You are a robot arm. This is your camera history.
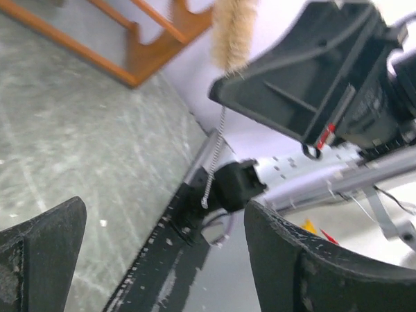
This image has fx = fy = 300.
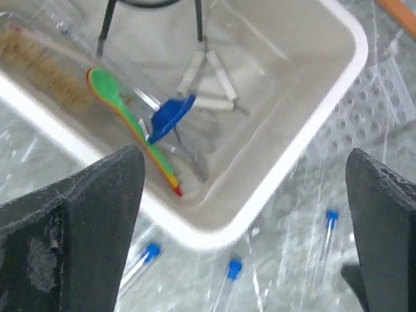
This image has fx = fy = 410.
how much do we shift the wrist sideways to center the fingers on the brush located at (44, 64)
left: 17.9 cm
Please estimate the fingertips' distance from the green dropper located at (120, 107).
25.1 cm
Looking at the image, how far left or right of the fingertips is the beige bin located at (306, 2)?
right: 4.1 cm
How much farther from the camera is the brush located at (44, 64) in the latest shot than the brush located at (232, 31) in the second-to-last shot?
17.3 cm
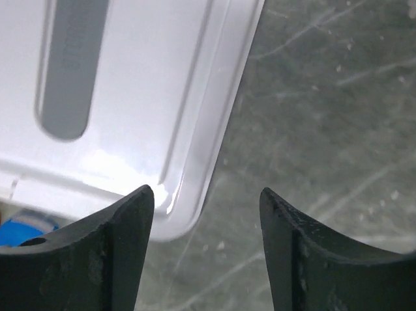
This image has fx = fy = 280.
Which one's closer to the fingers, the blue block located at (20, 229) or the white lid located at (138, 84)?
the white lid
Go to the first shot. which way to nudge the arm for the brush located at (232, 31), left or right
right
